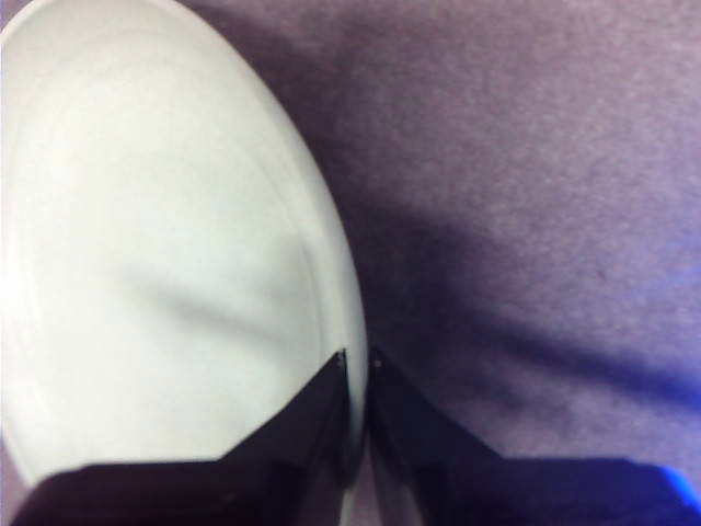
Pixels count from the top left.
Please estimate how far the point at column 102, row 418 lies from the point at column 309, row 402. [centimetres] 14.0 centimetres.
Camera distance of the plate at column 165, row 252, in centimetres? 17.8 centimetres.
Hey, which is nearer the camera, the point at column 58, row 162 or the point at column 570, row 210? The point at column 570, row 210.
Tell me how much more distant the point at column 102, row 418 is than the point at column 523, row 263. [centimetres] 6.2 centimetres.
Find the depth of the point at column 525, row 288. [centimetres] 13.7 centimetres.
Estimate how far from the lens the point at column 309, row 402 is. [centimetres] 9.8 centimetres.
